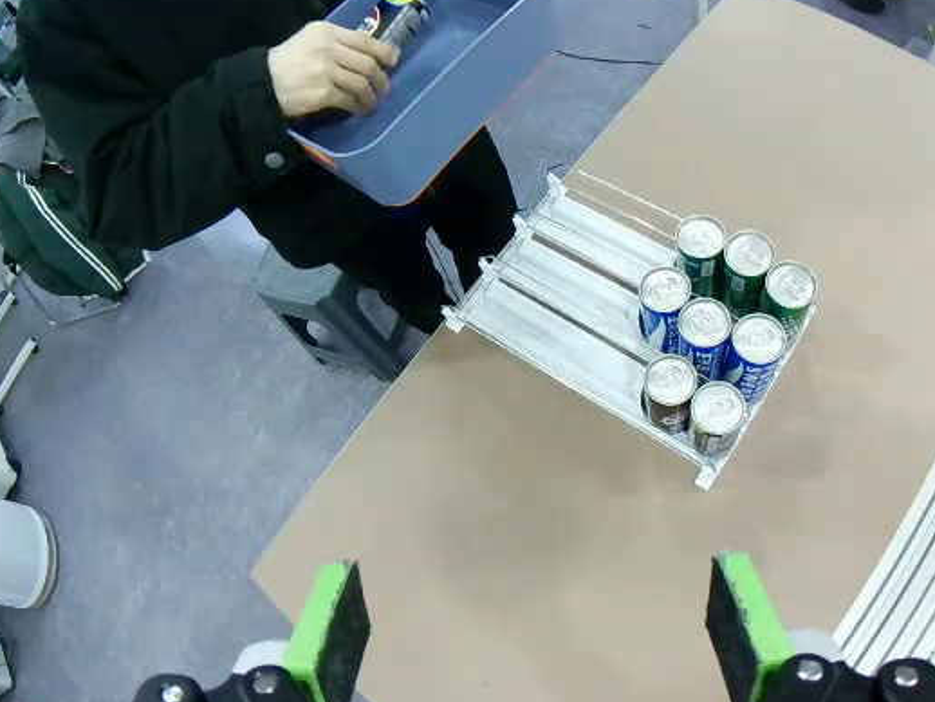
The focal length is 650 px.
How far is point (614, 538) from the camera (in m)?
0.694
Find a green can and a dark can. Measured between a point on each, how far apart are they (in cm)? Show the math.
Green can: pixel (791, 282), depth: about 60.0 cm
Dark can: pixel (670, 376), depth: about 61.3 cm
Offset across the image: about 15.3 cm
Depth offset = 61.3 - 60.0 = 1.3 cm
Total distance = sqrt(offset across the image^2 + depth offset^2) = sqrt(15.3^2 + 1.3^2) = 15.4 cm
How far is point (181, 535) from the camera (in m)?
1.770
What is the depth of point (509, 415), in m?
0.763
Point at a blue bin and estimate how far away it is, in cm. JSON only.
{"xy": [490, 33], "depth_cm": 52.2}
